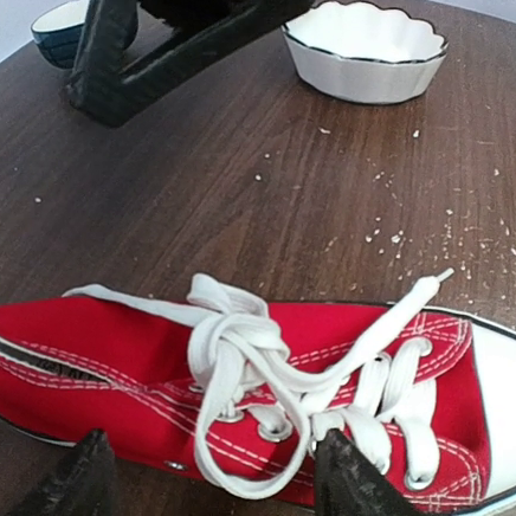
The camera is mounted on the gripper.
The dark blue bowl at (56, 31) — how much sideways and how much up or down to line up? A rough figure will do. Tell me briefly.
=> You'd go 15 centimetres to the left and 14 centimetres up.
How far away from the fingertips is the white bowl at (350, 66)? A rough figure will do. Tell me briefly.
=> approx 25 centimetres
Along the gripper's pointing direction, would the dark blue bowl at (56, 31) lie beyond a 23 centimetres advance? (Y/N)
=> Y
how much further does the gripper need to advance to be level with the red shoe
A rough figure will do. Tell me briefly.
=> 1 centimetre more.
